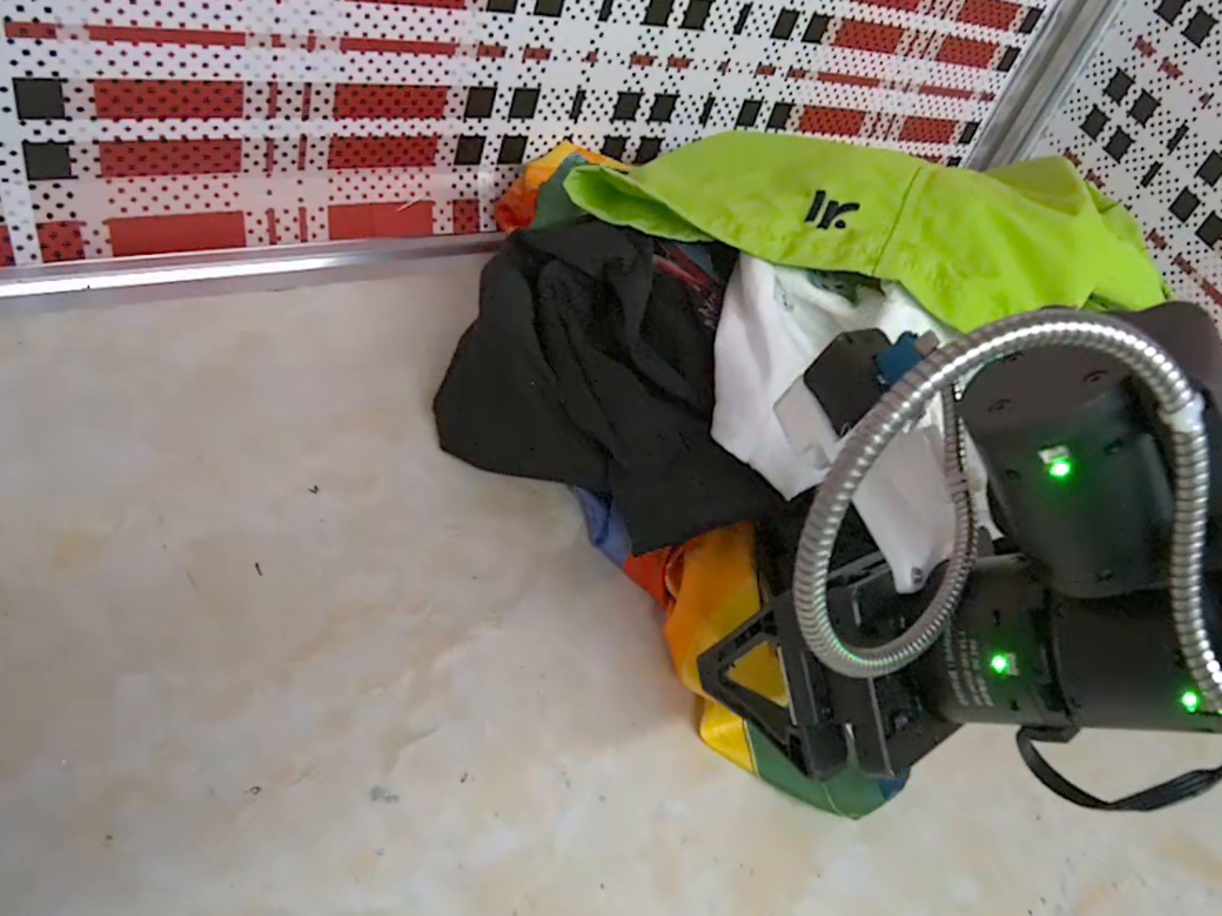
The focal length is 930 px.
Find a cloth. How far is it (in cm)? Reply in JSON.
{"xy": [1005, 241], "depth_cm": 49.7}
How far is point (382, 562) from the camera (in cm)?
43.0
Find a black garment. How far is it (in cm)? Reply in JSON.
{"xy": [573, 397], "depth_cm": 44.9}
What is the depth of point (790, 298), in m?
0.491
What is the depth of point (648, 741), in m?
0.425
